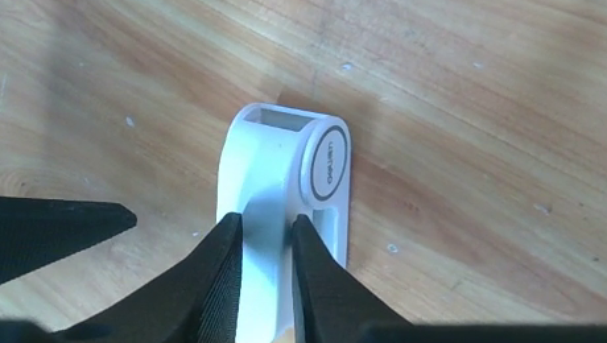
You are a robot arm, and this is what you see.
How far does the spot at pixel (69, 71) lie from the point of view of this shot? Measure in metres.
Answer: About 0.211 meters.
closer to camera: the spot at pixel (100, 137) or the spot at pixel (275, 209)?
Answer: The spot at pixel (275, 209).
Work out how far the spot at pixel (396, 217) is from the camera's viewpoint. Measure in metres.
Answer: About 0.169 meters.
